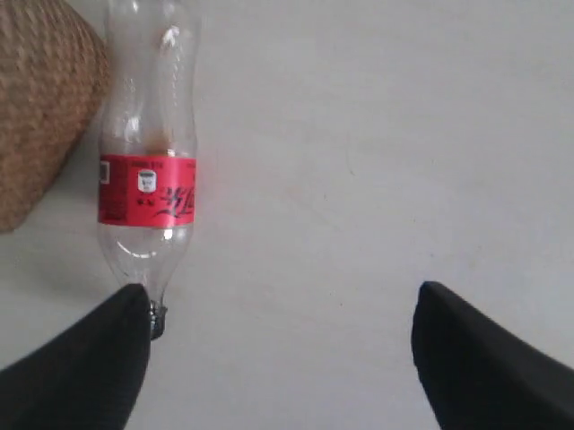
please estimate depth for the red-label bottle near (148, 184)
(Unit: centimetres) 27.5
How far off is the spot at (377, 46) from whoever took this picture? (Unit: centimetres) 33.2
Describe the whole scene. A clear plastic bottle with a red label lies on a pale, plain surface at the left, with its cap end pointing toward the bottom of the photo. A brown, textured object is partly visible in the upper left corner. Two dark gripper fingers reach in from the bottom corners, and the right side of the surface is empty.
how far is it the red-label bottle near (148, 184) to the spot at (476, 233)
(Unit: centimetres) 24.2
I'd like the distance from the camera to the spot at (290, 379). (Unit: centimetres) 34.2
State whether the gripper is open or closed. The gripper is open, with its two dark fingers spread wide apart.
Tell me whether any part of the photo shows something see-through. Yes, there is a clear plastic bottle on the left side.
